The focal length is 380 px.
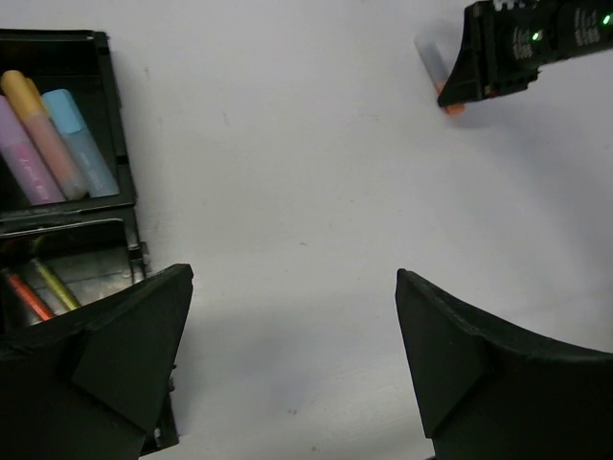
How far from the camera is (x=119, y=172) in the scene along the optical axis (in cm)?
26.8

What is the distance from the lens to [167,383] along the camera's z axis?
0.420 ft

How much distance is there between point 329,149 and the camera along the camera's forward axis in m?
0.423

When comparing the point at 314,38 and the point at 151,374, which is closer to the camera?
the point at 151,374

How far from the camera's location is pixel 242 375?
34.2 centimetres

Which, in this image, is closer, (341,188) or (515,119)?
(341,188)

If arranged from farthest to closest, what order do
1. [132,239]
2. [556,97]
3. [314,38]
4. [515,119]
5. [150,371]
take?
[556,97] > [515,119] > [314,38] > [132,239] > [150,371]

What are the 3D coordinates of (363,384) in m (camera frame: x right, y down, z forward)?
(0.057, 0.153, 0.378)

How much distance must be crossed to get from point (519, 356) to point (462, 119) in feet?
1.648

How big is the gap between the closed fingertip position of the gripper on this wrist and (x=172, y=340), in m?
0.049

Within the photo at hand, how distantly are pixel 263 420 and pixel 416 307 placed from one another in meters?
0.275

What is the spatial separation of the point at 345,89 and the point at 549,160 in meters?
0.329

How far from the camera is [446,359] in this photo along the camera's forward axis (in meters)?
0.093

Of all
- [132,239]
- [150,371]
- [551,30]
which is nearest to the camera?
[150,371]

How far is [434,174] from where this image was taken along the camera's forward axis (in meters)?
0.466

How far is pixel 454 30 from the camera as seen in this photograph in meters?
0.535

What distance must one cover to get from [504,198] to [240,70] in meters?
0.370

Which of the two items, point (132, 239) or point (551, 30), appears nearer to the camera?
point (132, 239)

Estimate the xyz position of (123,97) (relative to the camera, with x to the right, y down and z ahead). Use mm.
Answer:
(-176, -131, 358)

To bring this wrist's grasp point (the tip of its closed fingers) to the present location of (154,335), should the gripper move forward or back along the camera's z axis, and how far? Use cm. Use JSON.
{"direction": "back", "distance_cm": 3.4}

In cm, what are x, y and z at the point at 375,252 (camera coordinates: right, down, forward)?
(7.6, 2.1, 41.5)

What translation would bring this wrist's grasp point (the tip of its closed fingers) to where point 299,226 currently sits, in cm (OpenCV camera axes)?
(-0.1, -2.4, 24.2)

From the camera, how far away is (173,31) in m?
0.389

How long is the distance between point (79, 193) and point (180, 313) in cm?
23.4

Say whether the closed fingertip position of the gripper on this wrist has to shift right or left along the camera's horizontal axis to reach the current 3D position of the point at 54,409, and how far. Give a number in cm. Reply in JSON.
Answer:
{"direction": "left", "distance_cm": 4.2}

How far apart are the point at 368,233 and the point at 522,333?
1.104ft

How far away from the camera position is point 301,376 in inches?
14.16
